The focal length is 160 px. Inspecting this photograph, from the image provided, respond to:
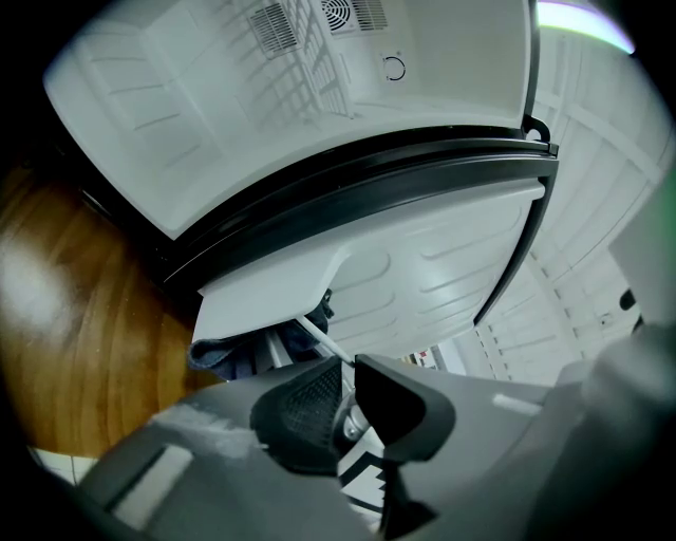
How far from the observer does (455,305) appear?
24.3 centimetres

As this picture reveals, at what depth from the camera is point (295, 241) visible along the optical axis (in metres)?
0.11

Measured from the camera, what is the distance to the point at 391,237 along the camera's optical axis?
0.10m

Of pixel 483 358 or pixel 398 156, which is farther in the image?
pixel 483 358

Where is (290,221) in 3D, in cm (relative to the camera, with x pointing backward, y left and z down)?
(-9.8, 3.4, -3.5)

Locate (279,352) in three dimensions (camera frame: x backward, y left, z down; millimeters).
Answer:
(-118, 53, 63)

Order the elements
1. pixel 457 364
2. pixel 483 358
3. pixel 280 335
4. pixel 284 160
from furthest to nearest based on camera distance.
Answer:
1. pixel 457 364
2. pixel 483 358
3. pixel 280 335
4. pixel 284 160

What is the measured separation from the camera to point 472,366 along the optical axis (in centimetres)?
221.5

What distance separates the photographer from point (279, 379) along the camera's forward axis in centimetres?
6.8

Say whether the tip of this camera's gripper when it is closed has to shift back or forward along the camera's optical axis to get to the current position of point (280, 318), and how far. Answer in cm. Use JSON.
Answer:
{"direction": "back", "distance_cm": 2.4}

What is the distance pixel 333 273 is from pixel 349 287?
0.220ft

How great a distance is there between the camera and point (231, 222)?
100 millimetres

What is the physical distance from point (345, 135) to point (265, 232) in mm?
96

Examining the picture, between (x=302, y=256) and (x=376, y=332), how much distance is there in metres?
0.20

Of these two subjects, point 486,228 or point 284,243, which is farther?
point 486,228

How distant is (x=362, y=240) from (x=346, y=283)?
65mm

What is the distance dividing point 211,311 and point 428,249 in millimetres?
202

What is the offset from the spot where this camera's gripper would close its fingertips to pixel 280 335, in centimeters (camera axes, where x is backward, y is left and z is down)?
(-2.3, 6.5, 0.0)

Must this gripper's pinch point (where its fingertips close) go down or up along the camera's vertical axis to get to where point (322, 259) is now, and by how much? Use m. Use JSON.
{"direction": "up", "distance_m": 0.064}

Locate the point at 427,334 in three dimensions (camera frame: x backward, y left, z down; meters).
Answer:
(-0.307, -0.177, 0.126)

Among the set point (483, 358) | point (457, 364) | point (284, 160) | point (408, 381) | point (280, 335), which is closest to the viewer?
point (408, 381)

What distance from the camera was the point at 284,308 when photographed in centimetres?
8.8

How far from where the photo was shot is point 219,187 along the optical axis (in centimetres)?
11.0

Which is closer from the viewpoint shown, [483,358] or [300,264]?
[300,264]

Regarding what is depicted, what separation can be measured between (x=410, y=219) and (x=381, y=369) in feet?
0.31

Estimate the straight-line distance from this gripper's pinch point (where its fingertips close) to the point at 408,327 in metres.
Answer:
0.19

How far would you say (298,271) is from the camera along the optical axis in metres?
0.10
